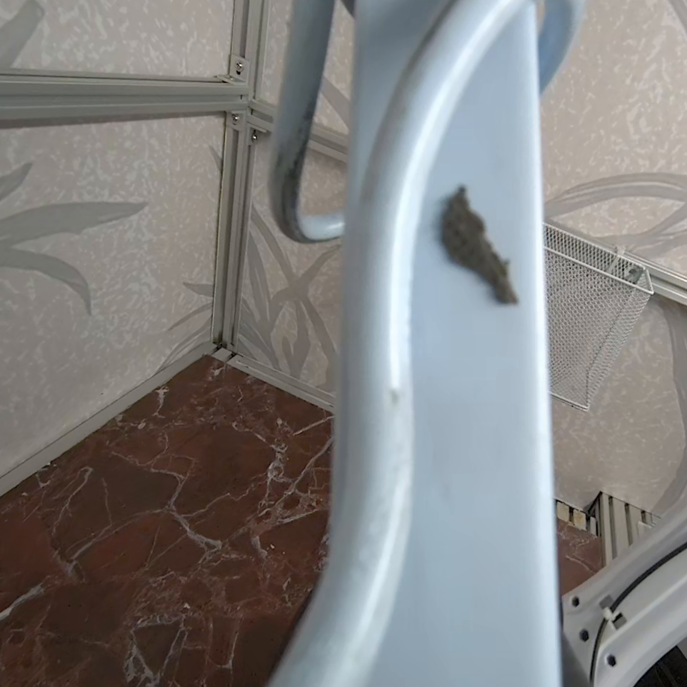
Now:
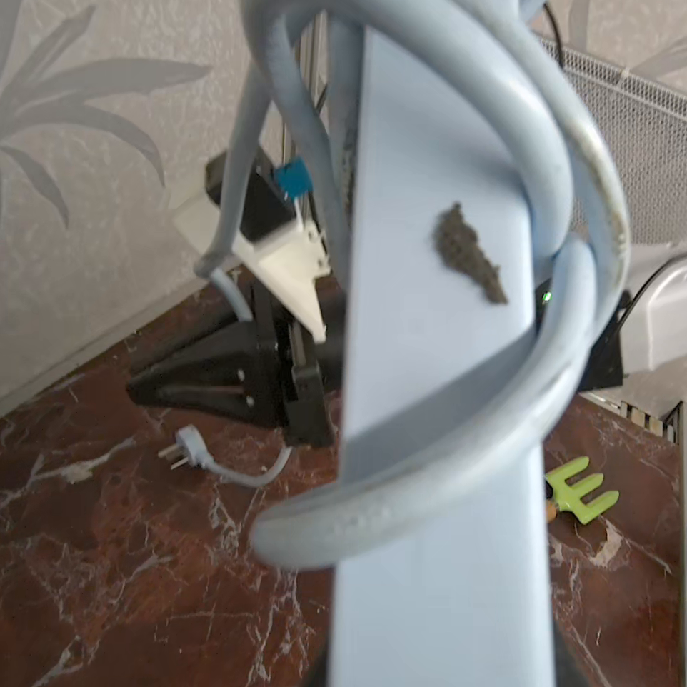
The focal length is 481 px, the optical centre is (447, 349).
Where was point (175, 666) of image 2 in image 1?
out of view
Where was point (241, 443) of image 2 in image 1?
[163, 579]
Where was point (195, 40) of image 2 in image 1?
[131, 182]
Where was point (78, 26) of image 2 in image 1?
[14, 181]
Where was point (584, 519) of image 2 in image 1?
hidden
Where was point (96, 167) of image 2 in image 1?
[19, 304]
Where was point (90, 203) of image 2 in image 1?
[9, 339]
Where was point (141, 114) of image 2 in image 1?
[71, 251]
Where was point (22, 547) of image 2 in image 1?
out of view
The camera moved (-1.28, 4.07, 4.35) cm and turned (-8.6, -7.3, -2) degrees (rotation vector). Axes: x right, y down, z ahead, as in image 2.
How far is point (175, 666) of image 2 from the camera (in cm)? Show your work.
Match in image 1: out of view, so can't triangulate
Depth ≈ 37.7 cm
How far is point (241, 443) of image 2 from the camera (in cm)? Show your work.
Match in image 1: (163, 579)
Lens distortion: small, but non-square pixels can throw off triangulation
Depth ≈ 52.7 cm
